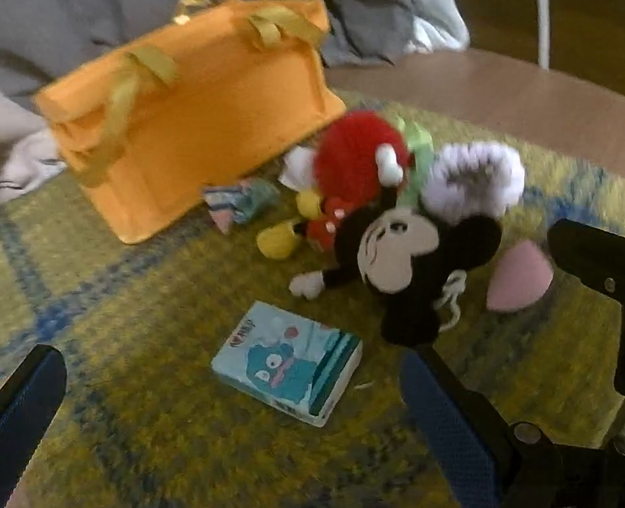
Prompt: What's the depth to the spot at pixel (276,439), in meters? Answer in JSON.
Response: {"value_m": 0.209}

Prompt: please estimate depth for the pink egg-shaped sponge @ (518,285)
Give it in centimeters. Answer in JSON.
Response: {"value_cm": 22.8}

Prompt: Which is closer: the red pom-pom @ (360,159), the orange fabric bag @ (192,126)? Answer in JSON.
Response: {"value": "red pom-pom"}

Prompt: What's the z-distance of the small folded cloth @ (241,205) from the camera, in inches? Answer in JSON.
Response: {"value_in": 12.8}

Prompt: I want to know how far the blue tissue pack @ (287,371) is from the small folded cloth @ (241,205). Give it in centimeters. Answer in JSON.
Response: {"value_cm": 16.1}

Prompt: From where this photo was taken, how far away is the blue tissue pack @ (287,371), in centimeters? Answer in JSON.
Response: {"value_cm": 20.9}

